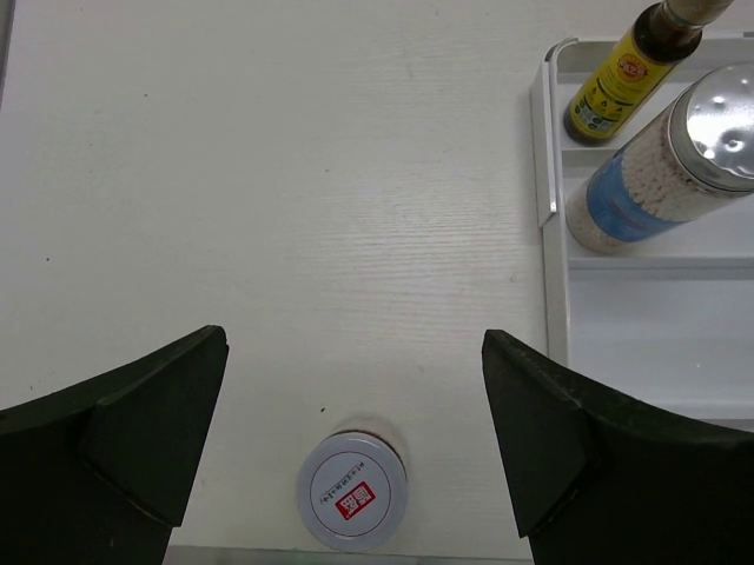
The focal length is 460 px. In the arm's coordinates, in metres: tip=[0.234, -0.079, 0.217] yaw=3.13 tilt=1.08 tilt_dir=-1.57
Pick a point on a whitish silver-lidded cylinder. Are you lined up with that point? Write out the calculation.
Whitish silver-lidded cylinder: at (687, 165)
Where the gripper would land if lowered straight down: (372, 362)
Gap right in the image ≈ 0.149 m
Gap up in the image ≈ 0.084 m
Image right, in the arm's axes = (cos(yaw), sin(yaw)) = (cos(3.13), sin(3.13)) = (-1.000, 0.012)
Image up, in the arm's axes = (-sin(yaw), cos(yaw)) = (-0.012, -1.000)
Move = gap right × image right + gap up × image up = 0.149 × (-1.000, 0.012) + 0.084 × (-0.012, -1.000) = (-0.150, -0.082) m
New position = tip + move = (0.234, -0.079) + (-0.150, -0.082) = (0.084, -0.161) m
Distance to move = √((-0.150)² + (-0.082)²) = 0.171 m
Lined up (within 0.02 m)? 0.171 ≥ 0.02, so no
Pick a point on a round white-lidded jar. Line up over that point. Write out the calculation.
Round white-lidded jar: at (351, 491)
Where the gripper would land if lowered straight down: (372, 362)
Gap right in the image ≈ -0.008 m
Gap up in the image ≈ -0.072 m
Image right, in the arm's axes = (cos(yaw), sin(yaw)) = (cos(3.13), sin(3.13)) = (-1.000, 0.012)
Image up, in the arm's axes = (-sin(yaw), cos(yaw)) = (-0.012, -1.000)
Move = gap right × image right + gap up × image up = -0.008 × (-1.000, 0.012) + (-0.072) × (-0.012, -1.000) = (0.009, 0.072) m
New position = tip + move = (0.234, -0.079) + (0.009, 0.072) = (0.243, -0.007) m
Distance to move = √(0.009² + 0.072²) = 0.073 m
Lined up to begin with (within 0.02 m)? 0.073 ≥ 0.02, so no
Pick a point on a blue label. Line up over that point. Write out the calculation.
Blue label: at (619, 217)
Where the gripper would land if lowered straight down: (372, 362)
Gap right in the image ≈ 0.154 m
Gap up in the image ≈ 0.085 m
Image right, in the arm's axes = (cos(yaw), sin(yaw)) = (cos(3.13), sin(3.13)) = (-1.000, 0.012)
Image up, in the arm's axes = (-sin(yaw), cos(yaw)) = (-0.012, -1.000)
Move = gap right × image right + gap up × image up = 0.154 × (-1.000, 0.012) + 0.085 × (-0.012, -1.000) = (-0.155, -0.083) m
New position = tip + move = (0.234, -0.079) + (-0.155, -0.083) = (0.079, -0.162) m
Distance to move = √((-0.155)² + (-0.083)²) = 0.176 m
Lined up to begin with (within 0.02 m)? 0.176 ≥ 0.02, so no
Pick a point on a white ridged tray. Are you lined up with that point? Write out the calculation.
White ridged tray: at (653, 323)
Where the gripper would land if lowered straight down: (372, 362)
Gap right in the image ≈ 0.208 m
Gap up in the image ≈ 0.027 m
Image right, in the arm's axes = (cos(yaw), sin(yaw)) = (cos(3.13), sin(3.13)) = (-1.000, 0.012)
Image up, in the arm's axes = (-sin(yaw), cos(yaw)) = (-0.012, -1.000)
Move = gap right × image right + gap up × image up = 0.208 × (-1.000, 0.012) + 0.027 × (-0.012, -1.000) = (-0.208, -0.025) m
New position = tip + move = (0.234, -0.079) + (-0.208, -0.025) = (0.026, -0.104) m
Distance to move = √((-0.208)² + (-0.025)²) = 0.209 m
Lined up (within 0.02 m)? 0.209 ≥ 0.02, so no
